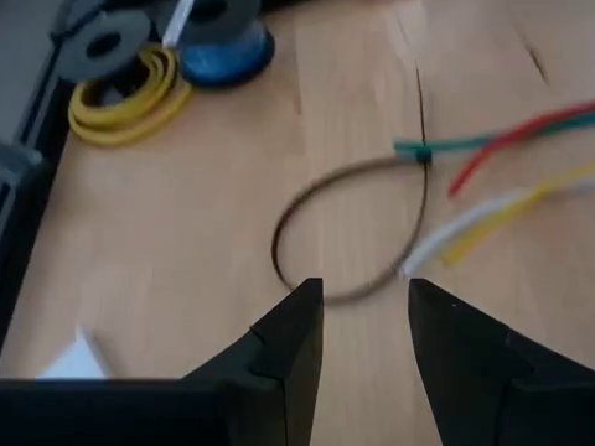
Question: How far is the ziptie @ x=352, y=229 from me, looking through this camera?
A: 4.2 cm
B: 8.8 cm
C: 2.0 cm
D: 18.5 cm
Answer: D: 18.5 cm

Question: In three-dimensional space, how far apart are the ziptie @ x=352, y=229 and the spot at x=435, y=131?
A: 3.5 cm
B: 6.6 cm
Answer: B: 6.6 cm

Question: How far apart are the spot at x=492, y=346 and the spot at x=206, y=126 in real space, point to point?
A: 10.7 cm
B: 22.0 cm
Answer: B: 22.0 cm

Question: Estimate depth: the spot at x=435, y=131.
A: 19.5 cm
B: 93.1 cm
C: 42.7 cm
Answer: A: 19.5 cm

